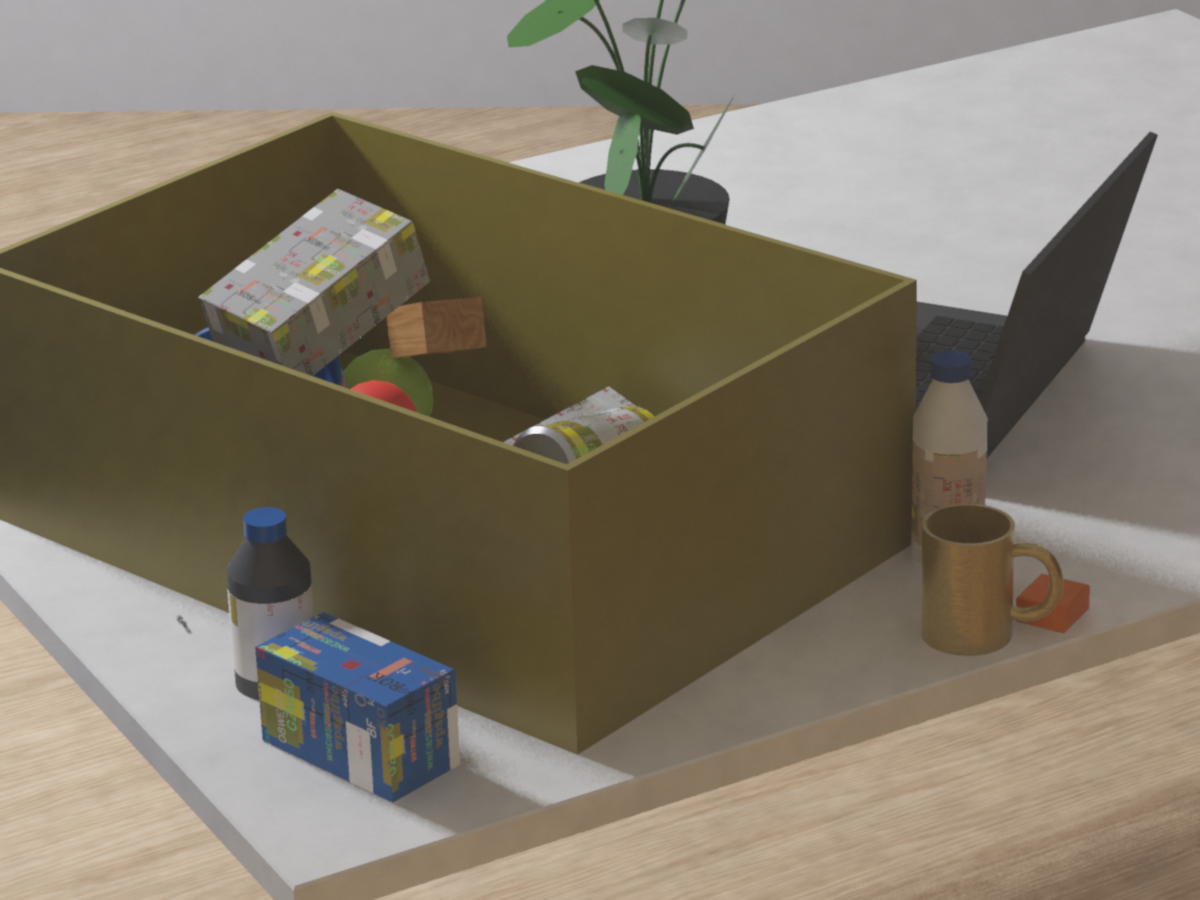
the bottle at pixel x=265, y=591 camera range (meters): 2.59
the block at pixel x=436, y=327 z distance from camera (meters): 2.90
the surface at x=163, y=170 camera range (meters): 5.44
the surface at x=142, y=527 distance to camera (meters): 2.78
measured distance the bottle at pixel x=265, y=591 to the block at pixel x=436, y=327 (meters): 0.39
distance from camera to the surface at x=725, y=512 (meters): 2.61
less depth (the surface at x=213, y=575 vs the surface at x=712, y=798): surface at x=213, y=575
